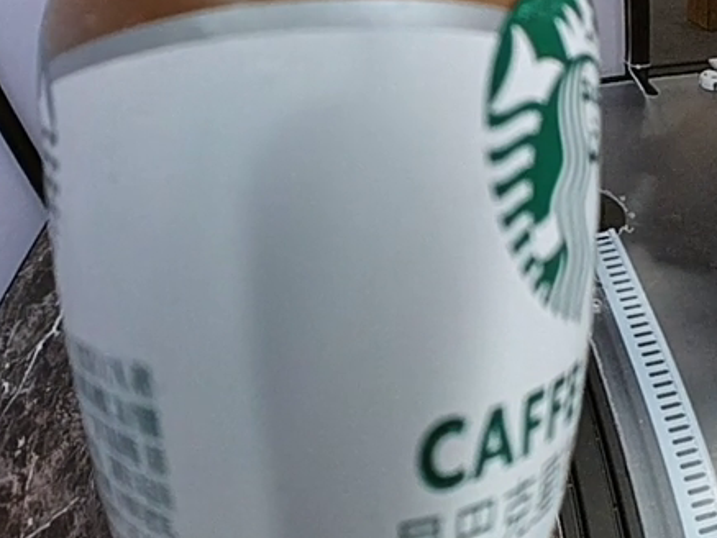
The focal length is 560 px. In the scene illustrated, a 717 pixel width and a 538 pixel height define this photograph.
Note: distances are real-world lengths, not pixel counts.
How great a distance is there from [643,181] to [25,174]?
3.176 feet

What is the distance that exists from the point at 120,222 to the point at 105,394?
0.069 feet

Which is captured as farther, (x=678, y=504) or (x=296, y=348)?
(x=678, y=504)

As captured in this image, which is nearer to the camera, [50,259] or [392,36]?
[392,36]

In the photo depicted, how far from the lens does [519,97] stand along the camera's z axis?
0.173 feet

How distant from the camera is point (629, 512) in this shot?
351 millimetres

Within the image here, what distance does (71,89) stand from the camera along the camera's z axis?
53mm

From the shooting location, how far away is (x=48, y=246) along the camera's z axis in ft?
2.673

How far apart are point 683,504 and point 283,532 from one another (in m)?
0.403

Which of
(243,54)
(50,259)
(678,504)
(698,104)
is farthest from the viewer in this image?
(50,259)

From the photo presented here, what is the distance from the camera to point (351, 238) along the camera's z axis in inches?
1.97

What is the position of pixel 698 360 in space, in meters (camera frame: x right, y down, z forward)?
(0.292, 0.078, 0.421)

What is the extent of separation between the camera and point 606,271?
0.517 m

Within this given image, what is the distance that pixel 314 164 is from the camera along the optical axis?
0.048 meters

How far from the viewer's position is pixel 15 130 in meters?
0.831

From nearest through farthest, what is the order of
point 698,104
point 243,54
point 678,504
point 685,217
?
point 243,54, point 678,504, point 685,217, point 698,104

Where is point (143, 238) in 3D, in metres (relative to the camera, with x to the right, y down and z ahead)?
(-0.021, -0.003, 0.052)

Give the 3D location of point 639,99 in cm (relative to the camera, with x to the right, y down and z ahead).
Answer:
(40.9, -24.3, 72.4)

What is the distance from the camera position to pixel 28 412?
55.5cm

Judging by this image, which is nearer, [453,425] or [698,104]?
[453,425]

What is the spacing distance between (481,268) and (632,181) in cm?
63.6

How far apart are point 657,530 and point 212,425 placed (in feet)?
1.312

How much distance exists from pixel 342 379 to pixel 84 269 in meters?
0.031
